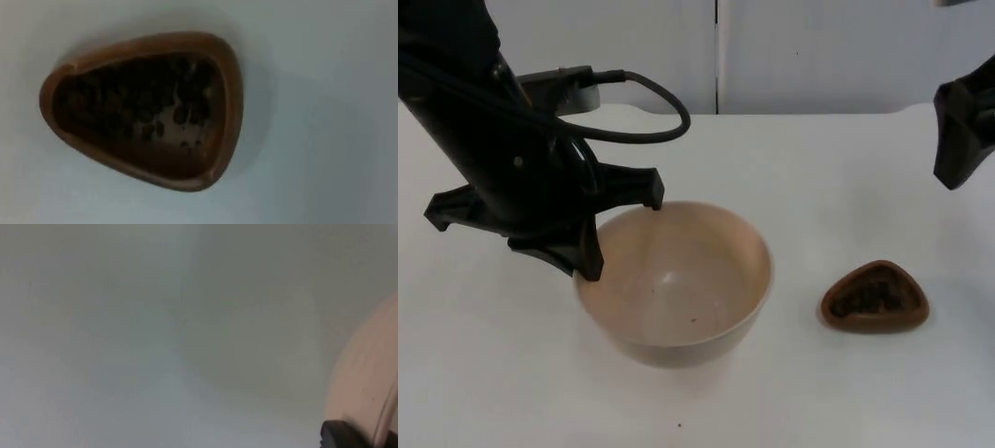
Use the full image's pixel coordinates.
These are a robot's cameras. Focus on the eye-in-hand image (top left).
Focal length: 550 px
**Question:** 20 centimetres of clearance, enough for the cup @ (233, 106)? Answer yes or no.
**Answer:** Yes

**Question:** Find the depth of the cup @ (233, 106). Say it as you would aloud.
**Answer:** Twenty-six centimetres

